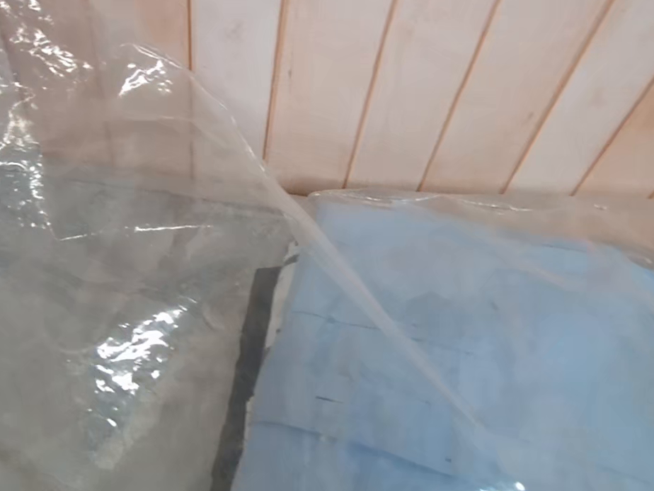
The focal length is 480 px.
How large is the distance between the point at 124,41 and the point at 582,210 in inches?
15.86

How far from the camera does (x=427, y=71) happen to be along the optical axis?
0.362 meters

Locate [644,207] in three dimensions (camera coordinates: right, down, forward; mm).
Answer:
(281, -29, 442)

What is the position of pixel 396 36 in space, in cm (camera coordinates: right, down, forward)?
(4.7, -13.3, 34.5)

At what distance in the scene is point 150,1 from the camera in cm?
33.3

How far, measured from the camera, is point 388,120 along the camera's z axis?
1.277 feet

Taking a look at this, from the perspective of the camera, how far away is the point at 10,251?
33.8 centimetres

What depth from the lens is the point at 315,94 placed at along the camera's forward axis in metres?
0.374

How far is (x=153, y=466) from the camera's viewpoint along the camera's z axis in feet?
0.871

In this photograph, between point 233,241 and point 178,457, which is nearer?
point 178,457

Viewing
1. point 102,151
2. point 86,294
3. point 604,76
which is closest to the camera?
point 86,294

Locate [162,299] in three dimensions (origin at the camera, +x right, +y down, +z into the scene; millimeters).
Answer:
(-120, 37, 336)

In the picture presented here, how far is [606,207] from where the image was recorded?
1.454 feet

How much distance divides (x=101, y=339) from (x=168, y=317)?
0.148ft

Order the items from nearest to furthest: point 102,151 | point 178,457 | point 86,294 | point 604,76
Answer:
point 178,457 < point 86,294 < point 604,76 < point 102,151

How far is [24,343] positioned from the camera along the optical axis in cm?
29.7

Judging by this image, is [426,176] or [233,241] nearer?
[233,241]

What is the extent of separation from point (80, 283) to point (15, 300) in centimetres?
4.2

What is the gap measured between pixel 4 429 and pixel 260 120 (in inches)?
10.48

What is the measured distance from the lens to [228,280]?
0.356m

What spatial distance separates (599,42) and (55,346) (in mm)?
413

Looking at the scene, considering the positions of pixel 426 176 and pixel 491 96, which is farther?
pixel 426 176

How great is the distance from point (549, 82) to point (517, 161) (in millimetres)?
66
